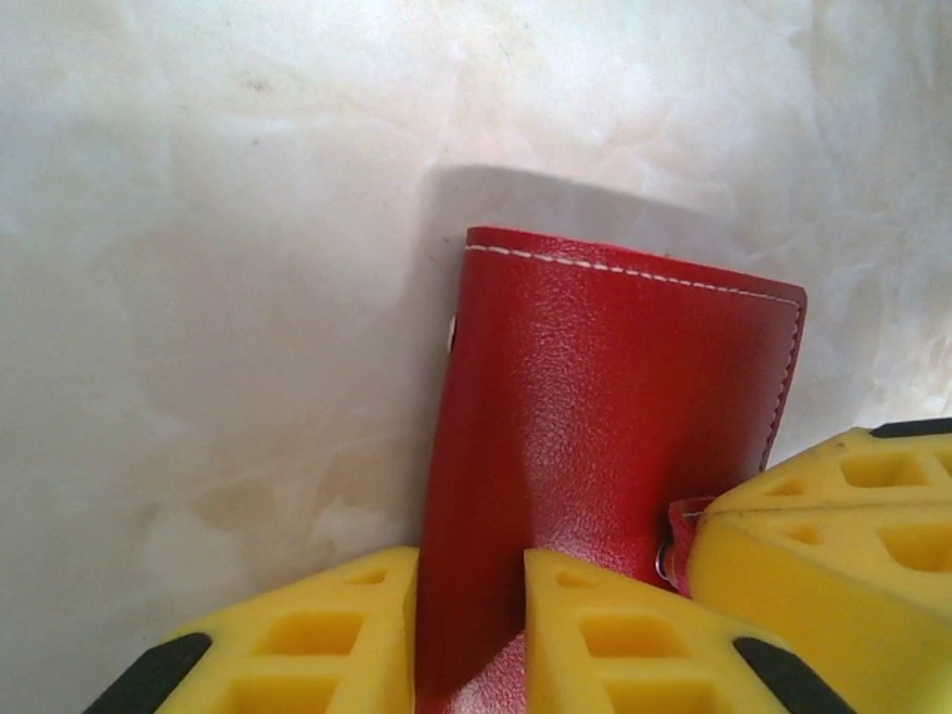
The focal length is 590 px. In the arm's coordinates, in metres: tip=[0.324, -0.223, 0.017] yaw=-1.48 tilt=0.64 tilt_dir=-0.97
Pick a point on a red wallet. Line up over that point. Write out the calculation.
Red wallet: pixel (616, 386)
Where the gripper would land: (471, 575)
Gap right in the picture ≈ 0.019 m
Gap up in the picture ≈ 0.030 m
Picture right, in the arm's axes = (cos(yaw), sin(yaw)) = (cos(-1.48), sin(-1.48)) = (0.091, -0.996)
Picture up, in the arm's axes = (-sin(yaw), cos(yaw)) = (0.996, 0.091)
Move = gap right × picture right + gap up × picture up = 0.019 × (0.091, -0.996) + 0.030 × (0.996, 0.091) = (0.032, -0.016) m
Goal = tip + move = (0.324, -0.223) + (0.032, -0.016) = (0.356, -0.239) m
Length of the move = √(0.032² + (-0.016)²) = 0.036 m
Already lined up (within 0.02 m)? 0.036 ≥ 0.02, so no
